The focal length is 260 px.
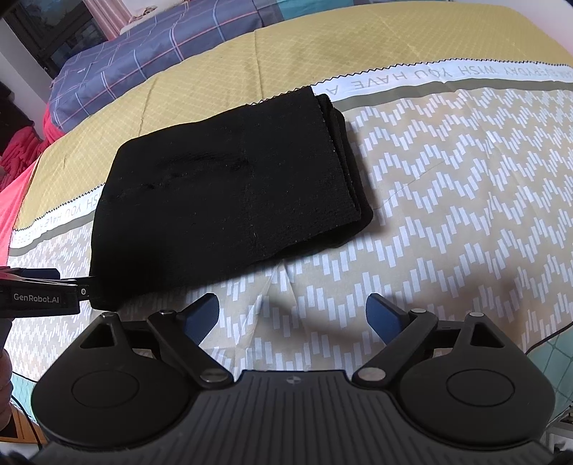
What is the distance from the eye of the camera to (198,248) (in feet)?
0.647

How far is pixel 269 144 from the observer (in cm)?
19.4

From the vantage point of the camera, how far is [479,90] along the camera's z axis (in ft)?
0.717

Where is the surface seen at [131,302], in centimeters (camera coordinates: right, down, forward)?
(-16.3, 6.9, 22.9)

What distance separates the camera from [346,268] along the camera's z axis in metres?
0.188

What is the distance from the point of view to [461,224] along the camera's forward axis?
175 mm

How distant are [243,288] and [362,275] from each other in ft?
0.299

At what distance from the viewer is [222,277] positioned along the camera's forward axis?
0.696 feet

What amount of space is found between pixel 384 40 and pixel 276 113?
0.253 m

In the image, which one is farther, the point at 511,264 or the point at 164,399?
the point at 511,264

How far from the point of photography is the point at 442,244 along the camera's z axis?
17.4 centimetres

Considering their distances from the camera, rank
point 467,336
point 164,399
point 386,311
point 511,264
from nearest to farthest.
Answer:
point 164,399
point 467,336
point 386,311
point 511,264

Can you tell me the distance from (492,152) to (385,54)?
0.197m

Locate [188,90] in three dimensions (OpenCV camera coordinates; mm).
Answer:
(-171, -236, 369)

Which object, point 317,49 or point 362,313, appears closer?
point 362,313

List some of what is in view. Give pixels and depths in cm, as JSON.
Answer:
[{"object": "bedspread", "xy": [448, 200], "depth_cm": 18.5}]

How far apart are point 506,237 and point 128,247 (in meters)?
0.319

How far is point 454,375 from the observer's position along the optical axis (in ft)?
0.165
